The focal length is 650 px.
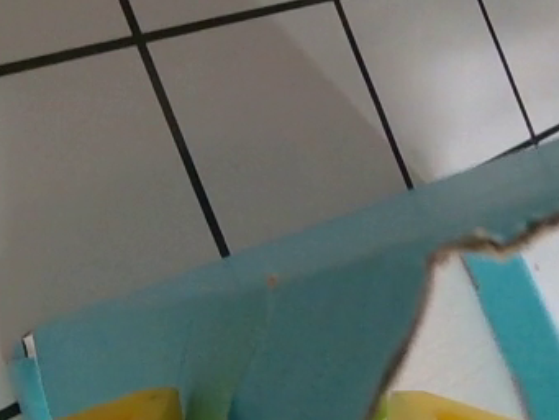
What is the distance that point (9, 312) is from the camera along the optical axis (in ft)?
0.65

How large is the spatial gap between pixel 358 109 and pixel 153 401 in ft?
0.71

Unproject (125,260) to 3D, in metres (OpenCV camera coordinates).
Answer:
(-0.052, 0.017, 0.219)

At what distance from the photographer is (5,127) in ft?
0.67

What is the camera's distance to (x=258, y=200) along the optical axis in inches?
9.86

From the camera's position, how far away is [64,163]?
0.698 ft

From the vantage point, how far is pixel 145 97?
232mm

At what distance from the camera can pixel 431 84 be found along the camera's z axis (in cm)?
31.4

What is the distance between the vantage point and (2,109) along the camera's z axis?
205mm

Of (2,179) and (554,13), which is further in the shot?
(554,13)

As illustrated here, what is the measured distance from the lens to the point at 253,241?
247mm

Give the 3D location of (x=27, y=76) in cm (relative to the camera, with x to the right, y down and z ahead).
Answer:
(-8.3, -4.4, 21.0)

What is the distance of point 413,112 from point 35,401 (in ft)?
0.67

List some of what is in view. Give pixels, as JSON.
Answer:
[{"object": "paper box", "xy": [294, 312]}]

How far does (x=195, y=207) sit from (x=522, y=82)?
21.2 cm

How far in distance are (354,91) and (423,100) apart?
0.138 feet

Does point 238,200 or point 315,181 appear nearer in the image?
point 238,200

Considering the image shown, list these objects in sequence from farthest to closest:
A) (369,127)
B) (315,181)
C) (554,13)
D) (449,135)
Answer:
(554,13)
(449,135)
(369,127)
(315,181)
